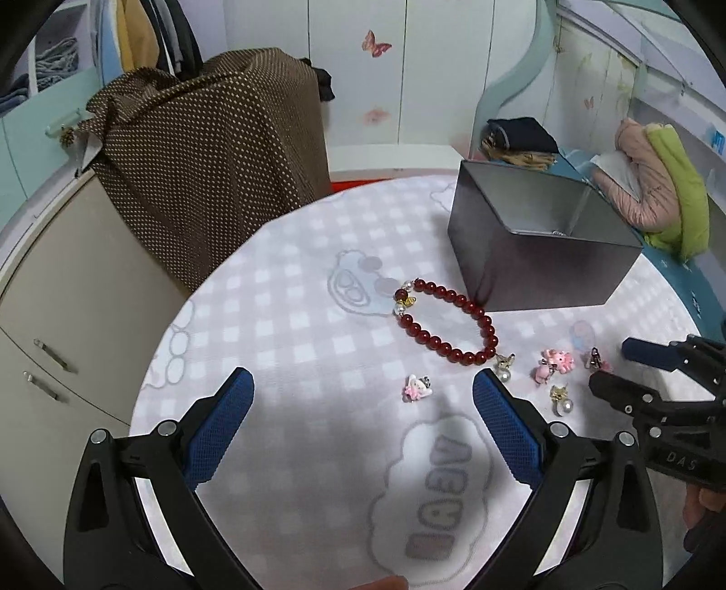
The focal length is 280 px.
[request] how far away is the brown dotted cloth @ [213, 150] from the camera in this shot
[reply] 43.3 cm
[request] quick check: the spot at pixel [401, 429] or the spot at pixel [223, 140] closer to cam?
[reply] the spot at pixel [401, 429]
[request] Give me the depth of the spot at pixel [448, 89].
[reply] 97.0 cm
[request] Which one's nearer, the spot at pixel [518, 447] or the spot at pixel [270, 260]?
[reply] the spot at pixel [518, 447]
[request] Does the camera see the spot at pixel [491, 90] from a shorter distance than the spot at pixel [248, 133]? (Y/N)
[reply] N
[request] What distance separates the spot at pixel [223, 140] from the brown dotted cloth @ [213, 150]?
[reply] 3.1 cm
